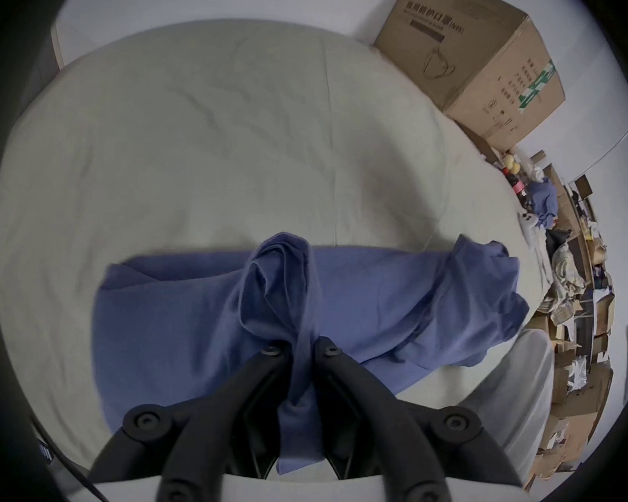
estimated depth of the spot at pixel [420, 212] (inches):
9.3
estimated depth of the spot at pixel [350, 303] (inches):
6.1
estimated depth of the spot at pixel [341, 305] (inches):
6.0
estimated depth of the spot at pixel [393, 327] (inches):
6.3
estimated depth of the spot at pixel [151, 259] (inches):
5.0
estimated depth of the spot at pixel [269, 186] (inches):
7.2
